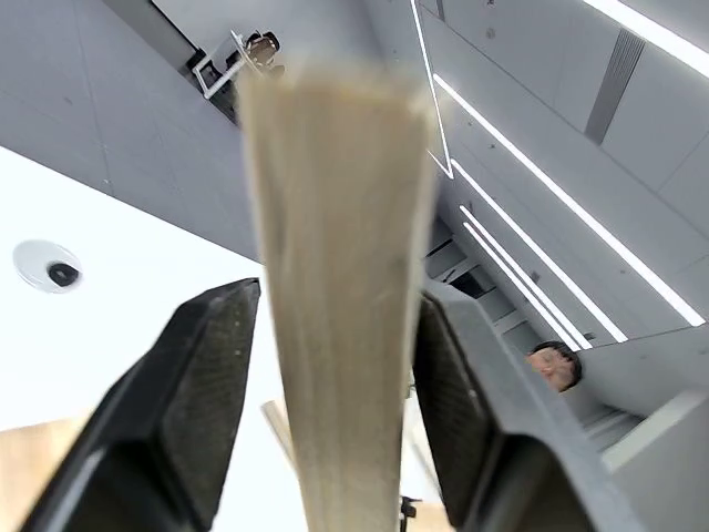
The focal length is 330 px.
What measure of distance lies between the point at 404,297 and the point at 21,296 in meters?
0.326

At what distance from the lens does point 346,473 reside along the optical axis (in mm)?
82

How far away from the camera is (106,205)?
0.386 m

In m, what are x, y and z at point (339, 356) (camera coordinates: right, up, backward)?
(-0.002, -0.016, -0.067)

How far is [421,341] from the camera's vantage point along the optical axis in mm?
72

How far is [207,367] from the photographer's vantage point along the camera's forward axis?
0.064 m

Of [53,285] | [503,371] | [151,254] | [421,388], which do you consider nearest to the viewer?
[503,371]

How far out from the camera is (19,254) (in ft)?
0.888

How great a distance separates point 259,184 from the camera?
0.058 m

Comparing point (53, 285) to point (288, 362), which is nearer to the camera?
point (288, 362)

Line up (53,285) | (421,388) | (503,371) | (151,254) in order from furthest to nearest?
(151,254), (53,285), (421,388), (503,371)

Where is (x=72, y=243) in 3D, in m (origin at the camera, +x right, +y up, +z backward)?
(-0.265, 0.033, -0.320)

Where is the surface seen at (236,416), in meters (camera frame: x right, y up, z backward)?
(-0.026, -0.032, -0.077)

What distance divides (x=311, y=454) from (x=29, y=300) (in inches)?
11.77

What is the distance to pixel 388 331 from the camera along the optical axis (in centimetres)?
6.4

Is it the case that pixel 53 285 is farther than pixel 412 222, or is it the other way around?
pixel 53 285

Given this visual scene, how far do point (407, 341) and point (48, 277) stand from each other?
1.126 ft

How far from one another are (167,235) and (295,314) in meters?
0.457

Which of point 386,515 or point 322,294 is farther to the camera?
point 386,515

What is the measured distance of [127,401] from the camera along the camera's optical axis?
54 millimetres

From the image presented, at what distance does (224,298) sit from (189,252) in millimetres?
447

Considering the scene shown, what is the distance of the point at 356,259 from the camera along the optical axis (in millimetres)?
60

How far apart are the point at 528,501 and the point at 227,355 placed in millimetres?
61
